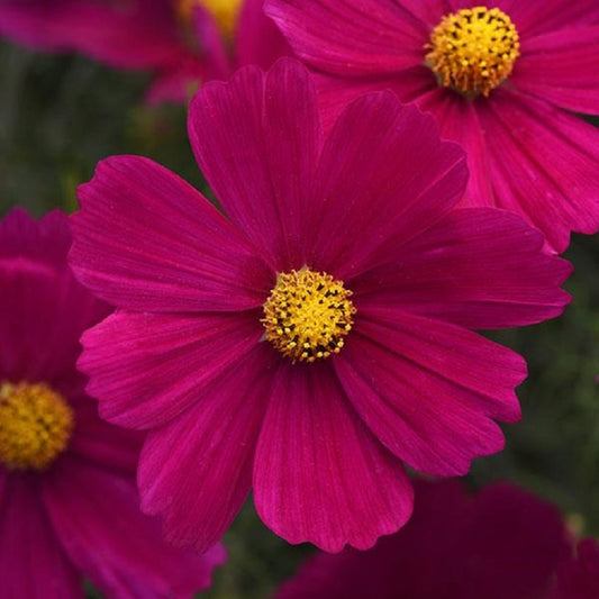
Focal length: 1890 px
How long does the pink petal at pixel (469, 273) measure from end to end? Answer: Taking its longest dimension, the pink petal at pixel (469, 273) measures about 34 mm.
How long does the ridged petal at pixel (208, 455) measure from end to end? Answer: Taking its longest dimension, the ridged petal at pixel (208, 455) measures about 33 mm.
How much is the width of the ridged petal at pixel (208, 455)? Answer: Edge to edge, the ridged petal at pixel (208, 455) spans 16 mm.
In the real world, how wide is the yellow disc floret at pixel (308, 315)? Answer: The width across the yellow disc floret at pixel (308, 315) works out to 14 mm.
To grasp the pink petal at pixel (469, 273), what opening width is needed? Answer: A gripper closing on the pink petal at pixel (469, 273) needs an opening of about 18 mm.
How far does the yellow disc floret at pixel (308, 315) lie from the point of view of this shot? Answer: Along the camera's viewing axis, the yellow disc floret at pixel (308, 315) is 293 mm out.
will need to grip the pink cosmos flower at pixel (303, 312), how wide is it Answer: Measured across, the pink cosmos flower at pixel (303, 312) comes to 73 mm.
